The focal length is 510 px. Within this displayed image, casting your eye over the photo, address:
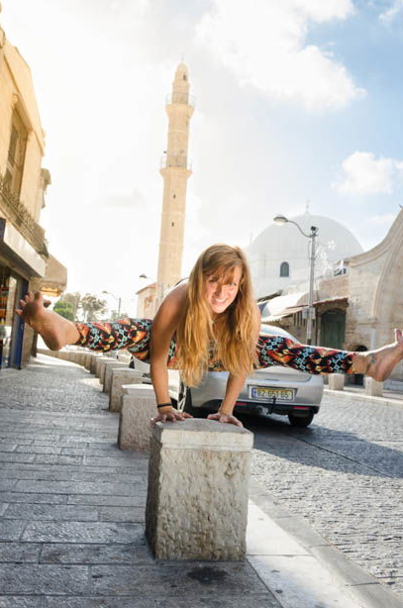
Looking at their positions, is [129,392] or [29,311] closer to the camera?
[29,311]

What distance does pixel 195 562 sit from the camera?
2555mm

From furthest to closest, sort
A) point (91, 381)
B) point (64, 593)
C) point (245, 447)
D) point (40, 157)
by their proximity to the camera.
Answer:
point (40, 157) → point (91, 381) → point (245, 447) → point (64, 593)

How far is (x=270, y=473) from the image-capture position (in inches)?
195

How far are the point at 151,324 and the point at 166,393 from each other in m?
0.50

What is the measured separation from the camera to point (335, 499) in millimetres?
4135

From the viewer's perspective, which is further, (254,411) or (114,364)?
(114,364)

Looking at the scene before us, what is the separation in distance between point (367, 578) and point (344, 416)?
28.0 feet

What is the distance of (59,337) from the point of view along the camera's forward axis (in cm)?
295

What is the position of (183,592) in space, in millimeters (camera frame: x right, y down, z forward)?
(-78, 1271, 2191)

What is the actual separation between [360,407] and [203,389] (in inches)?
304

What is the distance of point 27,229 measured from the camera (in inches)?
629

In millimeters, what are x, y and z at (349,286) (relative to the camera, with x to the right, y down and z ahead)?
(7557, -878, 26005)

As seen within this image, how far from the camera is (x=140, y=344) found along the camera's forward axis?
135 inches

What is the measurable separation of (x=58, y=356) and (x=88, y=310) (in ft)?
138

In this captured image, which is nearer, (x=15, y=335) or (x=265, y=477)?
(x=265, y=477)

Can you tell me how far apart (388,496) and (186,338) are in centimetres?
261

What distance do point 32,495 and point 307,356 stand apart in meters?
2.16

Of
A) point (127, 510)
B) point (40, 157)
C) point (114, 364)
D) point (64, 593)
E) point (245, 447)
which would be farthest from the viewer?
point (40, 157)

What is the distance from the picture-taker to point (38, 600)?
203 cm

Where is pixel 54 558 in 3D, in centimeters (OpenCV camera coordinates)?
(-72, 126, 246)

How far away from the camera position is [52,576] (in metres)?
2.26

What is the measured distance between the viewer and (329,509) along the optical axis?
12.7 ft
